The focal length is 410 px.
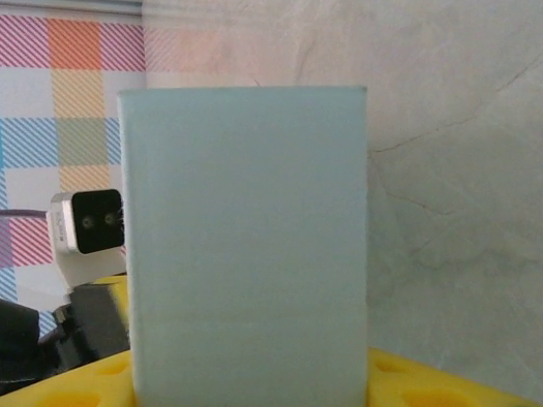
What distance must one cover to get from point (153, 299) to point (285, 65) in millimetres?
169

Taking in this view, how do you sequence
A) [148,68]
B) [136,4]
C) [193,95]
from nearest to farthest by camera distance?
[193,95]
[148,68]
[136,4]

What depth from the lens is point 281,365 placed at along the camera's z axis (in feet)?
0.233

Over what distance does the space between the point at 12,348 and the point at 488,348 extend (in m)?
0.281

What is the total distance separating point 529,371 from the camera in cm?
10.2

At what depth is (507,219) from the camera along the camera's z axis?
0.345ft

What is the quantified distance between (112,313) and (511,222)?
0.177 m

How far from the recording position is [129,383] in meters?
0.071

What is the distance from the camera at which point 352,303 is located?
0.071m

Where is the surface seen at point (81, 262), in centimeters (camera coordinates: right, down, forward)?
(-13.1, 4.1, 27.1)

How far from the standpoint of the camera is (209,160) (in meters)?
0.068

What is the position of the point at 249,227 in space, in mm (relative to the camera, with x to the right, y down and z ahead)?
(-4, 4, 69)

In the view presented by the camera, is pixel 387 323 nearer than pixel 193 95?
No

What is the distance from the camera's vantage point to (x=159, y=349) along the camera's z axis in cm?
7.0

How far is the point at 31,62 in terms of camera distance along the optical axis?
690 mm

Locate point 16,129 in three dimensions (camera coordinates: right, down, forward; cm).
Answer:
(-44.7, -13.0, 68.2)

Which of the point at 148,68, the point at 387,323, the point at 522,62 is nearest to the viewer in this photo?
the point at 522,62

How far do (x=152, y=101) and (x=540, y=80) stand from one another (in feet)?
0.284

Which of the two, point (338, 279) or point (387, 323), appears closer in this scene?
point (338, 279)

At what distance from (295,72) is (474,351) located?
0.473 feet

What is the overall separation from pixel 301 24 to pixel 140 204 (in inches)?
6.14

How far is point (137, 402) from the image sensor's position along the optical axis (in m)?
0.072

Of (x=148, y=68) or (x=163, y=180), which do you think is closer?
(x=163, y=180)
